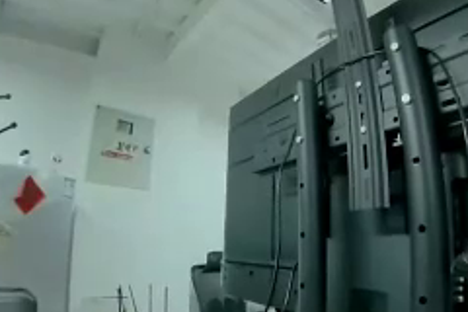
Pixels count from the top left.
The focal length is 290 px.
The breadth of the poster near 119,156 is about 0.4 m.
